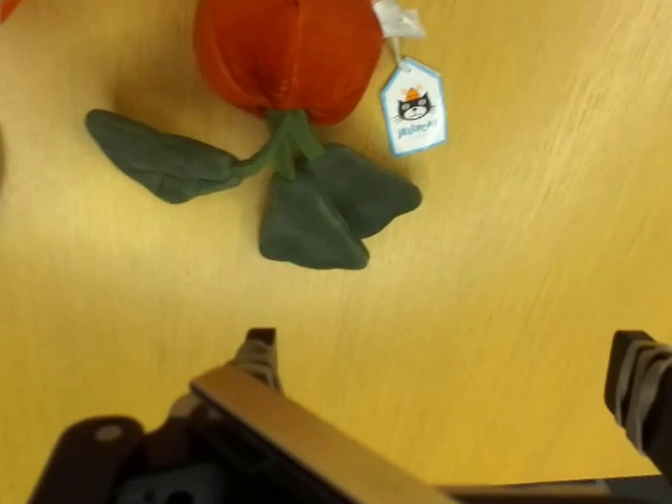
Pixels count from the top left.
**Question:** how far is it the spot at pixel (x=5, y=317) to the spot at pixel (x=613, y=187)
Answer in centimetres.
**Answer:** around 38.1 cm

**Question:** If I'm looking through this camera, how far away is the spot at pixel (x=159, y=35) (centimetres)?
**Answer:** around 29.8 cm

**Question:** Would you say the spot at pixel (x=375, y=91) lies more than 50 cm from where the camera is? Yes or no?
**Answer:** no

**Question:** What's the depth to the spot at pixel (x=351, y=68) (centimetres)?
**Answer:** around 26.4 cm

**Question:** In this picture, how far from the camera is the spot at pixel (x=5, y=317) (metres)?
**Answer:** around 0.371 m

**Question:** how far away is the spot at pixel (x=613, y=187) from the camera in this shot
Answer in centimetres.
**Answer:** around 39.0 cm

